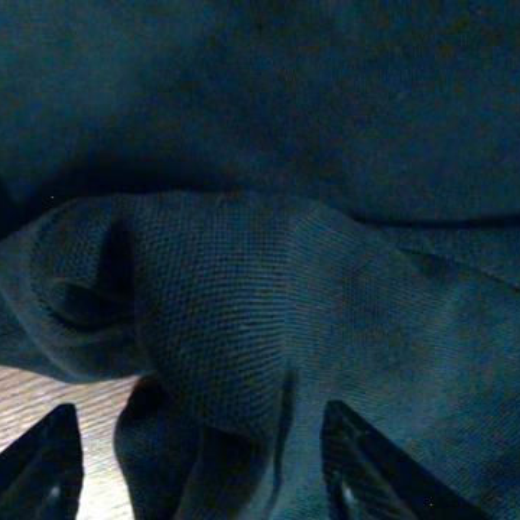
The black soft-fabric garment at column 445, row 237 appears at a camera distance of 126 mm.
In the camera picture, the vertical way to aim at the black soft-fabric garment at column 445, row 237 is up.
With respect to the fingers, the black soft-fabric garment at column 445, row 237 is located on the right.
